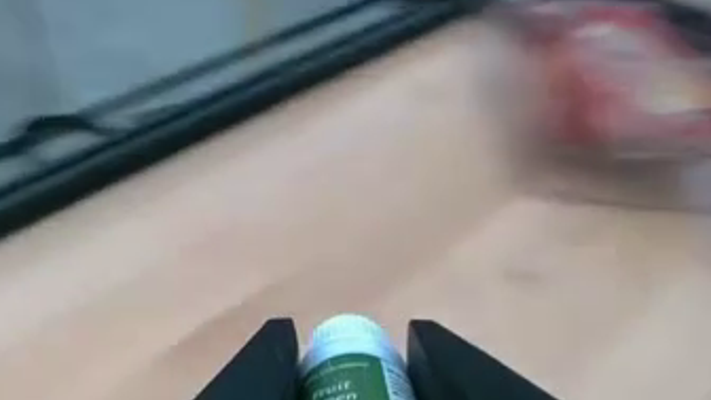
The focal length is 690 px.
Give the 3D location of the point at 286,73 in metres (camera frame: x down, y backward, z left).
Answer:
(-0.086, -0.468, 0.048)

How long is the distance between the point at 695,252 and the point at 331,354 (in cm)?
36.7

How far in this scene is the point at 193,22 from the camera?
7.643 feet

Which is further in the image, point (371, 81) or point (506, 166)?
point (371, 81)

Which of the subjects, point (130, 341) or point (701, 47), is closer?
point (130, 341)

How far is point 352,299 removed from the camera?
1.135 feet

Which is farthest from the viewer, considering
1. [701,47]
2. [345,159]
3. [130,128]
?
[701,47]

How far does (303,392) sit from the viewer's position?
9.2 centimetres

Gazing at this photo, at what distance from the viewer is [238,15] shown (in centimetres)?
240.2

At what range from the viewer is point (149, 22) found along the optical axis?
7.537 ft

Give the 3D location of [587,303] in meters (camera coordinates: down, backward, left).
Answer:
(0.054, -0.366, -0.118)

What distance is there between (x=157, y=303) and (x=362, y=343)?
0.247 m

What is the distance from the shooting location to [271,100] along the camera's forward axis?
1.505 feet

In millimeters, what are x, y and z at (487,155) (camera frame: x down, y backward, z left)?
(-28, -452, -83)

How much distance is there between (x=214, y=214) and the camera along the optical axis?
1.238ft

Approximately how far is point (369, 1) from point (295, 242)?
235.4 cm

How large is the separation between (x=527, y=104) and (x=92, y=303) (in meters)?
0.298

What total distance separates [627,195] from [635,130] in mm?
39

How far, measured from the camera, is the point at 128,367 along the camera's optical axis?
0.296 m

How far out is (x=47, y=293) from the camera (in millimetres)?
320

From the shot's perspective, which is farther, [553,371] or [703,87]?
[703,87]

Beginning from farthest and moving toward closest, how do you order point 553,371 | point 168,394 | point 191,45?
point 191,45, point 553,371, point 168,394

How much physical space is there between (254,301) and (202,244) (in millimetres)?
48
